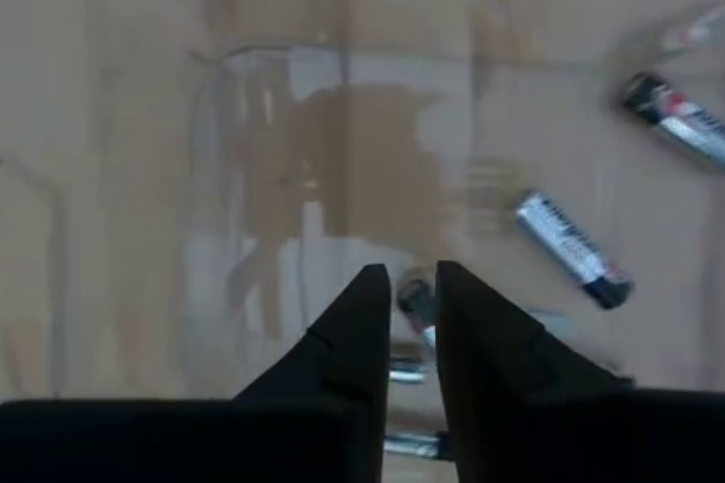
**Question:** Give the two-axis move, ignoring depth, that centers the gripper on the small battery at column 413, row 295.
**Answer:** 1.2 cm right / 4.6 cm down.

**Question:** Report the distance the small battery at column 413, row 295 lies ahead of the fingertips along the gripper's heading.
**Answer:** 7.1 cm.

